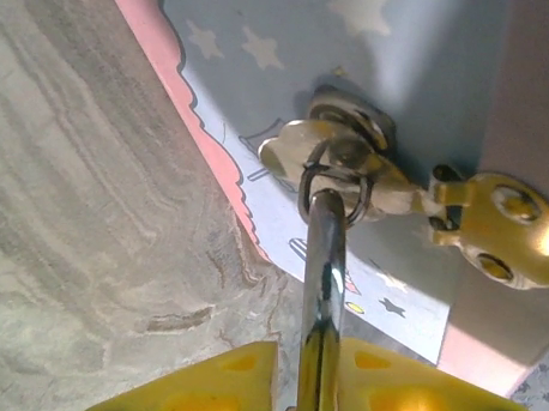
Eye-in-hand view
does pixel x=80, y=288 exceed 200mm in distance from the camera no
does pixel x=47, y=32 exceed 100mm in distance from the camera no
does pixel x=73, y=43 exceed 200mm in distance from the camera no
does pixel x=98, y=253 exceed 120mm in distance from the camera no
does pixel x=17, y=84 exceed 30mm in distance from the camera yes
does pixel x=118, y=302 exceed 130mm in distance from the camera no
